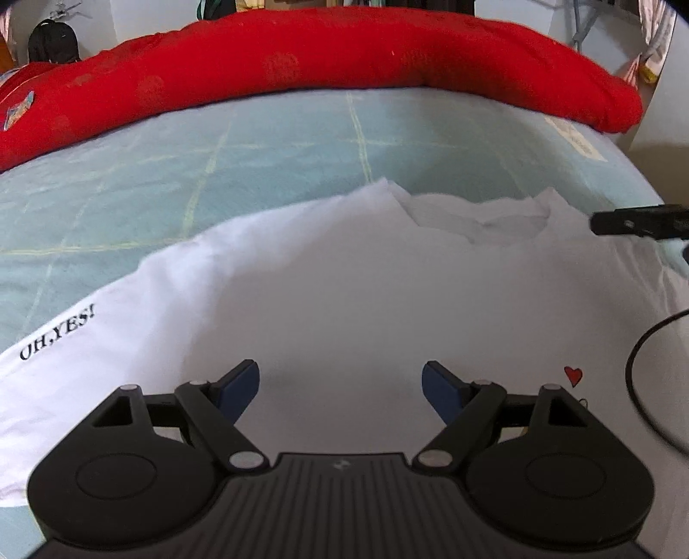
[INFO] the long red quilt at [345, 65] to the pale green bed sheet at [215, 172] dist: 266 mm
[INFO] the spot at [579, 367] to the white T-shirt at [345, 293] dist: 167 mm
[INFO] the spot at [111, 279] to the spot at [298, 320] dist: 162 mm
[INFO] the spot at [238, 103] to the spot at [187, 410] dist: 453 mm
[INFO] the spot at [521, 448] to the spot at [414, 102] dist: 459 mm
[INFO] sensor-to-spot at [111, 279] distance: 210 mm
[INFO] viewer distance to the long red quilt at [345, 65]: 382 mm
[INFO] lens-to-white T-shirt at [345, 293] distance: 198 mm
